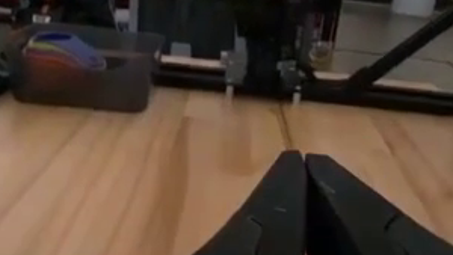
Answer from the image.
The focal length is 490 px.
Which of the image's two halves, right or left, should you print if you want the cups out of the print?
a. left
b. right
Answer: b.
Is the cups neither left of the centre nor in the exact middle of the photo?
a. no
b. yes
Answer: a.
